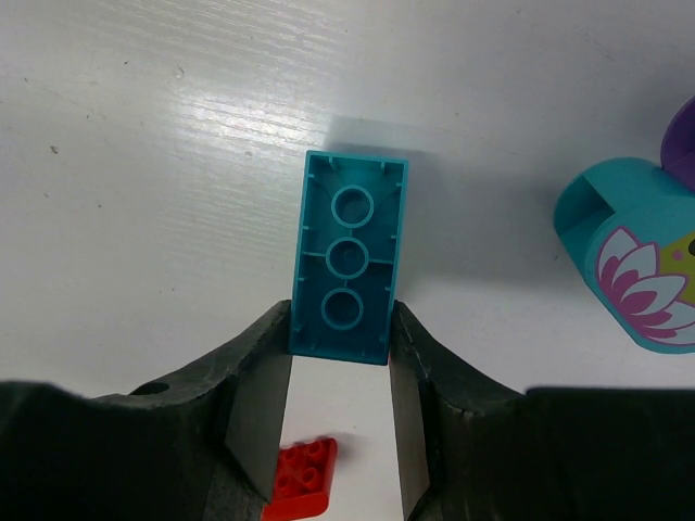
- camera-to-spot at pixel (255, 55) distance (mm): 135
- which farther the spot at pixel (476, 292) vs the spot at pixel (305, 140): spot at pixel (476, 292)
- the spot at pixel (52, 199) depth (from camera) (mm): 172
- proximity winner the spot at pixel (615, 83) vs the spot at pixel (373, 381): spot at pixel (615, 83)
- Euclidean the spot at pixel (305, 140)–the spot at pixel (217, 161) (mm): 34
